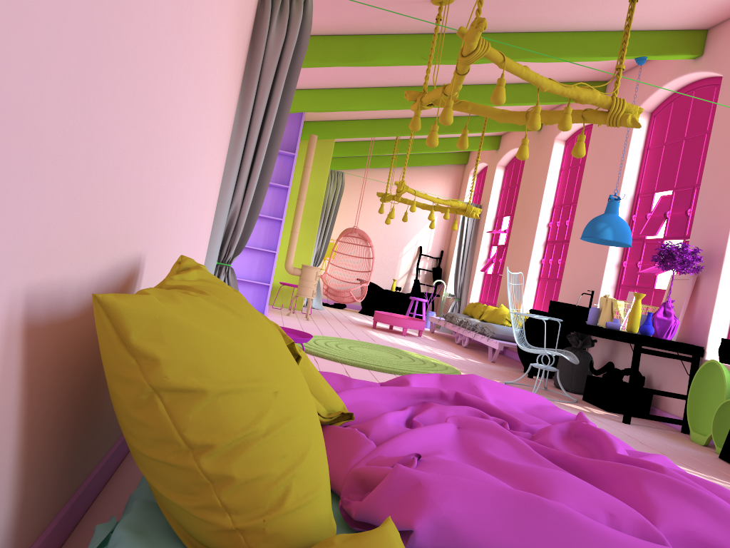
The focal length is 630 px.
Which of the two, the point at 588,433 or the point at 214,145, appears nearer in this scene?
the point at 588,433

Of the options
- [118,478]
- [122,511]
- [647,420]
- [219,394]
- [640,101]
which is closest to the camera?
[219,394]

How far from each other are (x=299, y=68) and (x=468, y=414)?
292 centimetres

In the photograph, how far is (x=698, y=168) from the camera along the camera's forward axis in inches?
267

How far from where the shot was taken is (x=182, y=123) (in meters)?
2.37

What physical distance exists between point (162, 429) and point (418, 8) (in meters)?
5.21

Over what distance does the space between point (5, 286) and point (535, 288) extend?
32.0ft

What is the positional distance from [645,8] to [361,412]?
5.42 meters

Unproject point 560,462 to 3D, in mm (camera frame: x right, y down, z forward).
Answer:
(661, 610, 2134)

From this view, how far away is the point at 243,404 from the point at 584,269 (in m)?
7.76

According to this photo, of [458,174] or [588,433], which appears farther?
[458,174]

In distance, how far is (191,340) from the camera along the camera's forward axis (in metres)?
1.24

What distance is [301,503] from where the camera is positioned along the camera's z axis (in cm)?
134

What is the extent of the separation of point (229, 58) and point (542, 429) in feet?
8.16

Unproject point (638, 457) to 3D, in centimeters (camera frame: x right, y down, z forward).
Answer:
(104, 66, 239)

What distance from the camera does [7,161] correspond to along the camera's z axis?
957 mm

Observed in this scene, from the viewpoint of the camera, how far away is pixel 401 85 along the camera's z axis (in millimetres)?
8281

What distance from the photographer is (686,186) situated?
6932 mm

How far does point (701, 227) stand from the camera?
623cm

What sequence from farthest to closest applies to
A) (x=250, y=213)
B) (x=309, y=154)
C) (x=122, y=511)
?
(x=309, y=154)
(x=250, y=213)
(x=122, y=511)

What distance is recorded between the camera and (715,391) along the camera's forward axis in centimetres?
553

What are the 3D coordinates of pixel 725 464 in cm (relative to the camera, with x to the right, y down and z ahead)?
(267, 136, 469)

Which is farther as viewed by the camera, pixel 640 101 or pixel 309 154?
pixel 309 154
